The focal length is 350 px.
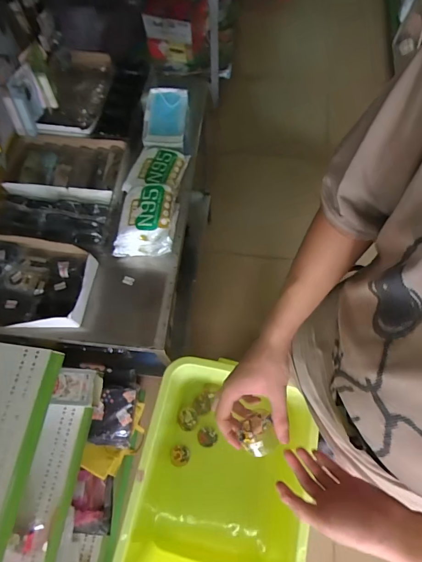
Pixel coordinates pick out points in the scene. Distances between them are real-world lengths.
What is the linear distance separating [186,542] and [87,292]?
767mm

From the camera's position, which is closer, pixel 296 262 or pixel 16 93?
pixel 296 262

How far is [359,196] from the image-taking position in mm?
410

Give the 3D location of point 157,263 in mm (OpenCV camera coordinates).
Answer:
(-128, -41, 841)

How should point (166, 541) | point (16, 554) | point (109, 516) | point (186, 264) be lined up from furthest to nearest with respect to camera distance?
1. point (186, 264)
2. point (109, 516)
3. point (166, 541)
4. point (16, 554)

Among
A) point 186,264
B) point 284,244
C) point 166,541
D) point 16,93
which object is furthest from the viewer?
point 284,244

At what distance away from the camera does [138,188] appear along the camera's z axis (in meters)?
0.772

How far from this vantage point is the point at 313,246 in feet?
1.491

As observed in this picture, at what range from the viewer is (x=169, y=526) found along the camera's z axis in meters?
1.010

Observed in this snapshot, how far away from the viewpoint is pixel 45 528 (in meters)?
0.846

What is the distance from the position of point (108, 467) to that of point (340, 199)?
3.755 feet

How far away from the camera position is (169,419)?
1.027 meters

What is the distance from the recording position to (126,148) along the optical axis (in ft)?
2.824

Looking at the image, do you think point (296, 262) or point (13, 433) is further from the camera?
point (13, 433)

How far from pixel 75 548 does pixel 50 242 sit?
0.978 m

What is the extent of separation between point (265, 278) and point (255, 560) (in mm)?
1043

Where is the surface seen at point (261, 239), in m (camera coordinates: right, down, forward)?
(0.249, -0.203, 1.750)

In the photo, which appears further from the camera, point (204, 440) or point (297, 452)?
point (204, 440)

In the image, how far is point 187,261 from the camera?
1502 millimetres

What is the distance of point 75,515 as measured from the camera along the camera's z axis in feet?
3.676

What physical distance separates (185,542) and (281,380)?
2.644 feet

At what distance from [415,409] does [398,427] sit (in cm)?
3.6

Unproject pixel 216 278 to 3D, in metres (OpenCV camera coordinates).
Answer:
(0.023, -0.009, 1.547)
